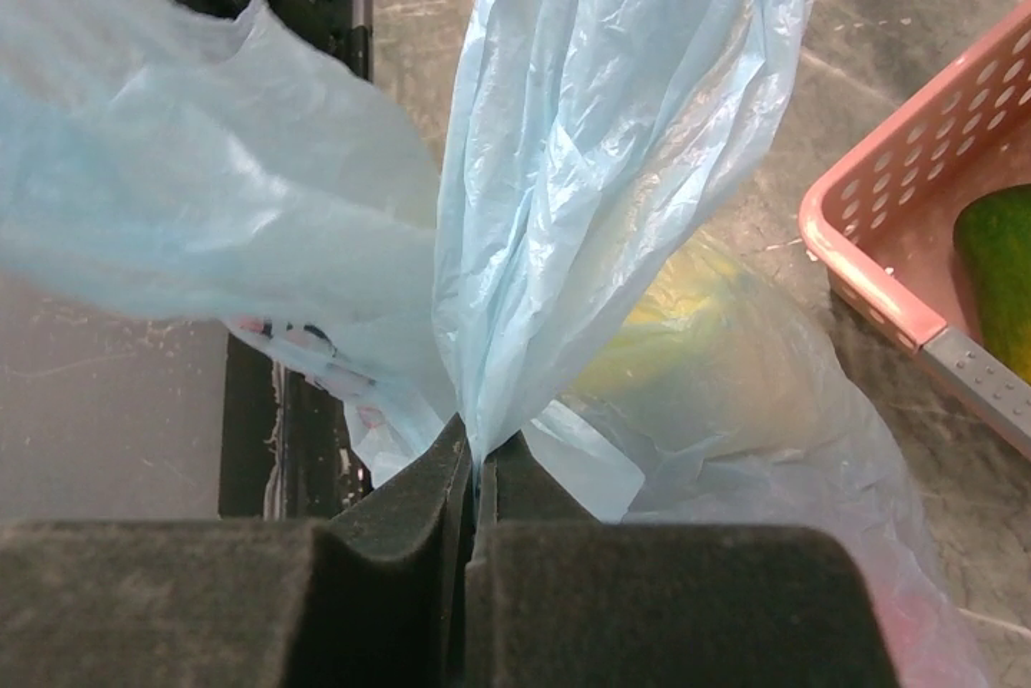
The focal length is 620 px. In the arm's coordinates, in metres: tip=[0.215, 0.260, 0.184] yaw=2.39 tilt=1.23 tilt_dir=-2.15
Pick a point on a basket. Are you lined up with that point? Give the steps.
Basket: pixel (997, 128)
Where the gripper would land if lowered vertically: (539, 440)
Error right in the picture ≈ 0.161 m
Error up in the picture ≈ 0.138 m
Picture right, in the arm's axes = (cos(yaw), sin(yaw)) = (cos(2.39), sin(2.39)) = (-0.731, 0.683)
Picture up, in the arm's axes = (-sin(yaw), cos(yaw)) = (-0.683, -0.731)
Move = error right · picture right + error up · picture up = 0.161 · (-0.731, 0.683) + 0.138 · (-0.683, -0.731) = (-0.212, 0.009) m
Target = tip + move = (0.215, 0.260) + (-0.212, 0.009) = (0.003, 0.269) m
Distance to move = √((-0.212)² + 0.009²) = 0.212 m
Lined up (within 0.02 m)? 0.212 ≥ 0.02, so no
